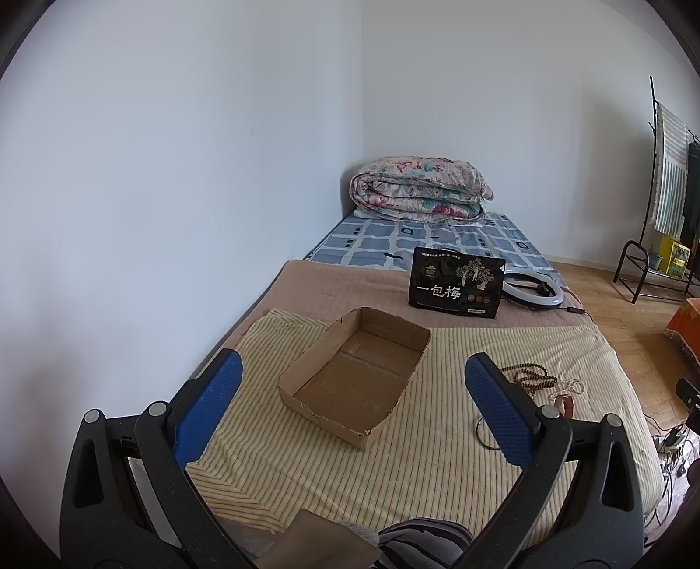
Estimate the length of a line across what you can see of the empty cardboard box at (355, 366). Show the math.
True size ≈ 18.0 cm
Edges: (315, 341), (402, 395)
Size in pixels = √((402 − 315)² + (395 − 341)²) = 102 px
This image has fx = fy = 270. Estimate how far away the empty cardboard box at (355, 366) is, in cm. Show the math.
Depth = focal length × true size / size in pixels = 270 × 18.0 / 102 = 47.6 cm
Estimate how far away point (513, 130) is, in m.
1.356
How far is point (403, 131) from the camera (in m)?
1.562
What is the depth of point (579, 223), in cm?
147.1
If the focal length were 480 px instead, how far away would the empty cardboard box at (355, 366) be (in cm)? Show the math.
Depth = focal length × true size / size in pixels = 480 × 18.0 / 102 = 84.7 cm
